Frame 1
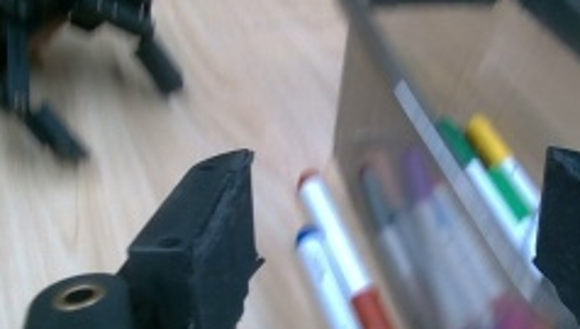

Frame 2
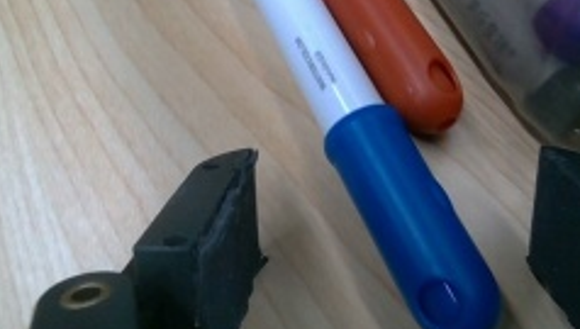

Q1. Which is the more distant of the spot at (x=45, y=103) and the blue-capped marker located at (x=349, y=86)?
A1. The spot at (x=45, y=103) is the more distant one.

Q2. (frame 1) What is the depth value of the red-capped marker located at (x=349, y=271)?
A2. I'd estimate 295 mm.

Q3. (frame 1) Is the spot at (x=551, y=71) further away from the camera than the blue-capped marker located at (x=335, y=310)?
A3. yes

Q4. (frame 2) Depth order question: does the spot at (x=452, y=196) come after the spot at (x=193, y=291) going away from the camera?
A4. yes

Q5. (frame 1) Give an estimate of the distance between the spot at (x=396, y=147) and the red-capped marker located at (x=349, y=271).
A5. It's about 77 mm.

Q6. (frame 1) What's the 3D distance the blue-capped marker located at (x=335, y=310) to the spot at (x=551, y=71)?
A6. I get 214 mm.

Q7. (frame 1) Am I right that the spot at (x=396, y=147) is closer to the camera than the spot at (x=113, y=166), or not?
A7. yes

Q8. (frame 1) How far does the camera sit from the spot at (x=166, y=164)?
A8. Approximately 348 mm.

